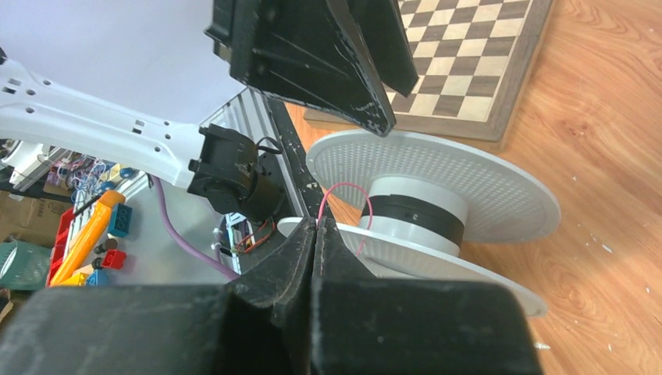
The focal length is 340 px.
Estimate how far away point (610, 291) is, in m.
0.269
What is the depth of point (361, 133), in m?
0.208
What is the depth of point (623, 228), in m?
0.282
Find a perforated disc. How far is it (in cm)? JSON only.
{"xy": [352, 156], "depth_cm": 23.6}
